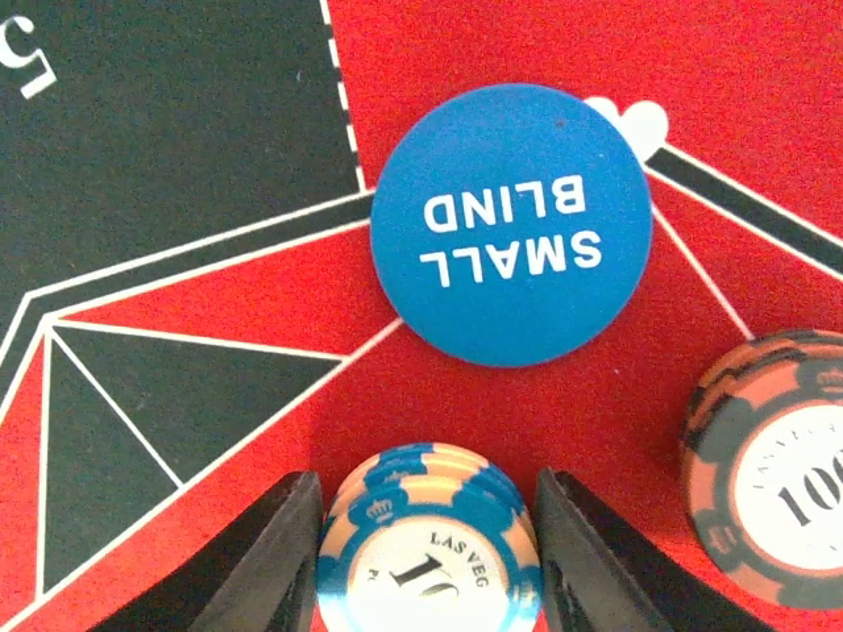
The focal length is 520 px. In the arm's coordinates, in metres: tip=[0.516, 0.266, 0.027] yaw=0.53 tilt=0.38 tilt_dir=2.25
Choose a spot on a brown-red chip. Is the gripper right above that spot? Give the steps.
Brown-red chip: at (777, 474)
Where the gripper would land: (427, 501)
Gap right in the picture ≈ 0.055 m
Gap up in the picture ≈ 0.011 m
Picture right, in the arm's axes = (cos(yaw), sin(yaw)) = (cos(0.53), sin(0.53)) = (0.863, 0.506)
Picture up, in the arm's axes = (-sin(yaw), cos(yaw)) = (-0.506, 0.863)
Move = gap right · picture right + gap up · picture up = 0.055 · (0.863, 0.506) + 0.011 · (-0.506, 0.863) = (0.042, 0.037) m
Goal = tip + move = (0.516, 0.266) + (0.042, 0.037) = (0.558, 0.303) m
Length of the move = √(0.042² + 0.037²) = 0.056 m
Lined up (within 0.02 m)? 0.056 ≥ 0.02, so no
